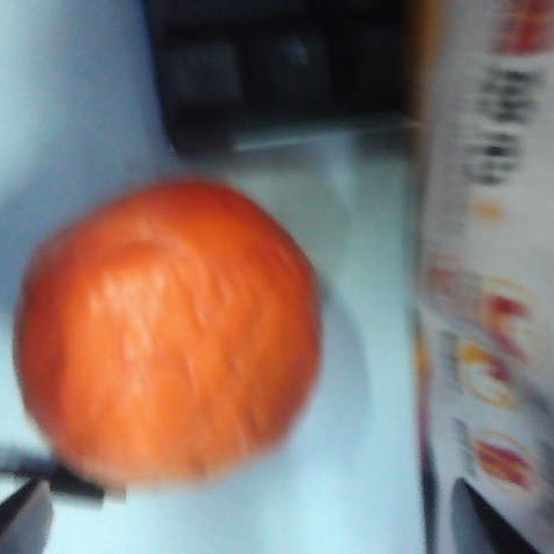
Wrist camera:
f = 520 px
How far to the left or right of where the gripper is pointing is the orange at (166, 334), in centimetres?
Left by 1.9 cm.
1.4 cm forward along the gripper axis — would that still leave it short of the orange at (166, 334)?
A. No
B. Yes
B
